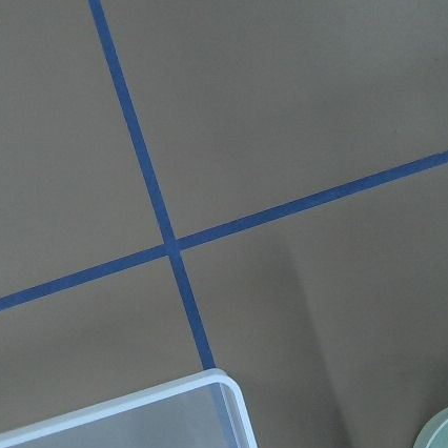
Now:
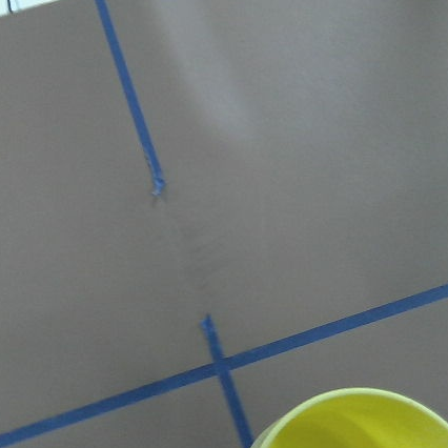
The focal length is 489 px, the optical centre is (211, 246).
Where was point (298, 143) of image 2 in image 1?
out of view
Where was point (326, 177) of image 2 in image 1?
out of view
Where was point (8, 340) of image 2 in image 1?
[282, 66]
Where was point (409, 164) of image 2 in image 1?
out of view
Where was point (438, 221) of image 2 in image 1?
out of view
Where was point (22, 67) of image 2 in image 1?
out of view
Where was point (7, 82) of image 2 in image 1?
out of view
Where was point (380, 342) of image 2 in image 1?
out of view
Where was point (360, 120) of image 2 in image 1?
out of view
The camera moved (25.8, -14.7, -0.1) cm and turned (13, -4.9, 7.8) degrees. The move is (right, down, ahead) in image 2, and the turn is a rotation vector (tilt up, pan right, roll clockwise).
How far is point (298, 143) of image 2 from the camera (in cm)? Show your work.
Match in image 1: out of view, so can't triangulate
Depth ≈ 44.9 cm
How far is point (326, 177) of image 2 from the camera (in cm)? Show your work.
Match in image 1: out of view, so can't triangulate
Depth ≈ 43.5 cm
